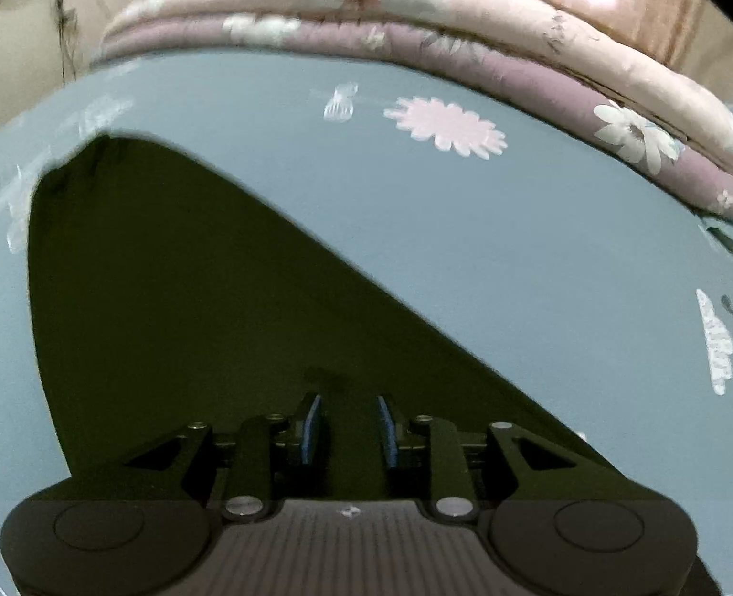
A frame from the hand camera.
### Using depth, how far is point <259, 75> from the black cloth near <172, 288>, in millimetres? Return JSON.
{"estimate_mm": 389}

### Of the black cloth near <172, 288> and point <339, 100>, which sits deeper in the scene? Return JSON.
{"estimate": "point <339, 100>"}

### Distance of point <259, 75> from the lens, in millimetres? Return JSON.
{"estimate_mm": 403}

### Is point <519, 50> farther from the camera than point <574, 562>? Return JSON.
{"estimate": true}

### How far does point <125, 351> lie from the point of view of this shot, in millimetres? Return JSON.
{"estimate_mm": 139}

### Measure how far point <381, 240> and point <519, 50> are from each other. I need it in millimetres. Return JSON.
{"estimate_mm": 469}

### How far is point <381, 240> from me, looking through this camera, in millimetres? Return JSON.
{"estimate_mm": 212}

